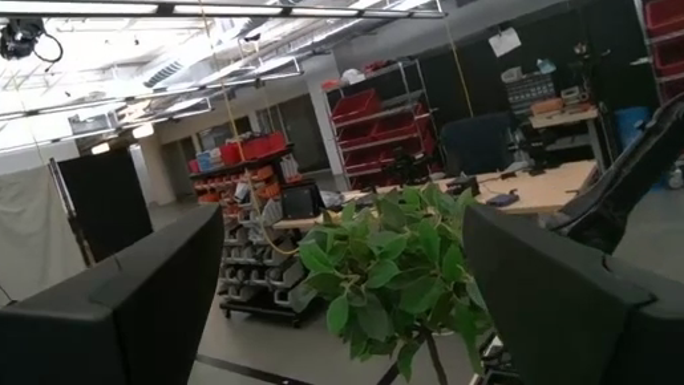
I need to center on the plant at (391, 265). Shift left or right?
Right
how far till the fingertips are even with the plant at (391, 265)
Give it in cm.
21.1cm
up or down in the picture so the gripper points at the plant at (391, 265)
Down
